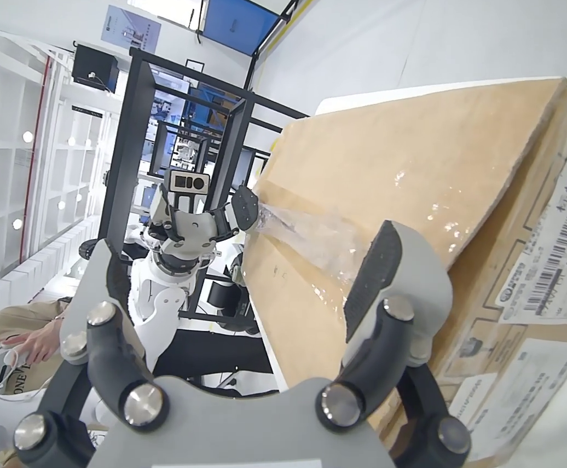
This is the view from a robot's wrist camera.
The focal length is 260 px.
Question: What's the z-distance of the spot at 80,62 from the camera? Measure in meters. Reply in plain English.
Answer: Measured from the camera, the spot at 80,62 is 2.735 m away.

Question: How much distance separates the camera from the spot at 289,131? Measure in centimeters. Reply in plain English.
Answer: The depth of the spot at 289,131 is 35.1 cm.

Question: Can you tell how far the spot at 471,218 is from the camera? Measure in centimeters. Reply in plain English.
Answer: The depth of the spot at 471,218 is 11.8 cm.

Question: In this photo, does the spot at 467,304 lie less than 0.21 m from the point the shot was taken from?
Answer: Yes.

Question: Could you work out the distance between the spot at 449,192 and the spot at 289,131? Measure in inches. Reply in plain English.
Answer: The 3D distance between the spot at 449,192 and the spot at 289,131 comes to 10.2 in.

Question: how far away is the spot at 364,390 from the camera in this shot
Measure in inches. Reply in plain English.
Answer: Along the camera's viewing axis, the spot at 364,390 is 2.5 in out.

